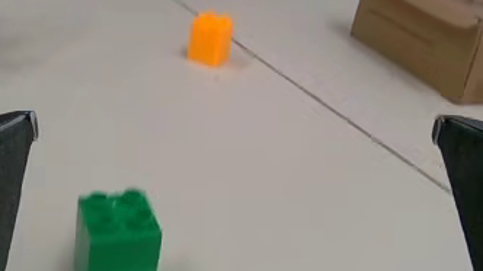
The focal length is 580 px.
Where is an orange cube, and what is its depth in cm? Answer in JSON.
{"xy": [213, 31], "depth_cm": 51.9}
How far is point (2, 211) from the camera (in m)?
0.085
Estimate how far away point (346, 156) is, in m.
0.399
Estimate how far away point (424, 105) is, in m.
0.518
